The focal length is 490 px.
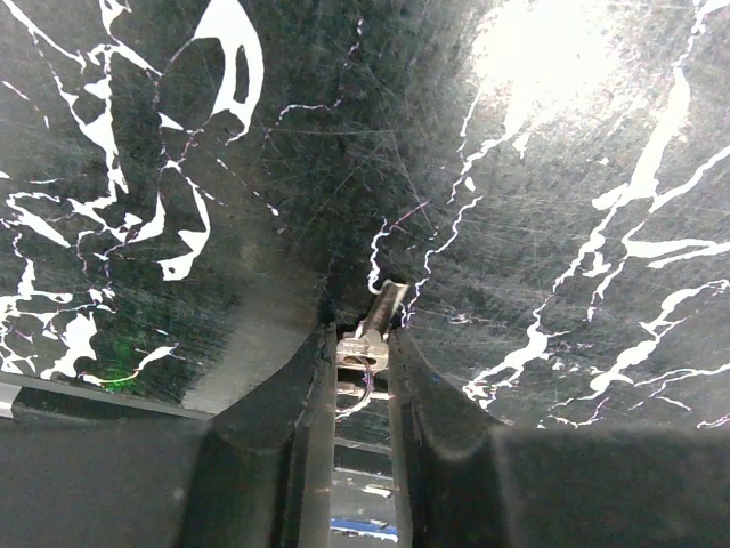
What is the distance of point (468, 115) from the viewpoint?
0.10 m

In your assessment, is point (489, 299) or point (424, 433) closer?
point (424, 433)

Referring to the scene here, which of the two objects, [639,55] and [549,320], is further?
[549,320]

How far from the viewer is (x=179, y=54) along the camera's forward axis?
91 millimetres

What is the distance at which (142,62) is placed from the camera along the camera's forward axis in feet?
0.30

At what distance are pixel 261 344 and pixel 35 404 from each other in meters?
0.10

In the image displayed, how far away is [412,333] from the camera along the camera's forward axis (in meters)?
0.15

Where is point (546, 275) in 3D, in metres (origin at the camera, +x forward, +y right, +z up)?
(0.129, 0.048, 0.000)

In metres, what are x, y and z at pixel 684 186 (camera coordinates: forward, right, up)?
(0.107, 0.071, 0.019)

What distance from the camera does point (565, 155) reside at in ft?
0.34

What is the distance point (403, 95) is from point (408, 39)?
10mm

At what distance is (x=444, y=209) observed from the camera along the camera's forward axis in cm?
11.5

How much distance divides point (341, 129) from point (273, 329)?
70 mm

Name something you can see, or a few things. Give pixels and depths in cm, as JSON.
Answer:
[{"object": "small silvery key", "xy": [374, 333], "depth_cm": 14.4}]

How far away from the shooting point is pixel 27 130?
4.07 inches

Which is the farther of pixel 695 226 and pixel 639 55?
pixel 695 226

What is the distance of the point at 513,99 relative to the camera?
0.312 ft

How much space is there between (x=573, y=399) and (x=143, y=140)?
15.5 centimetres
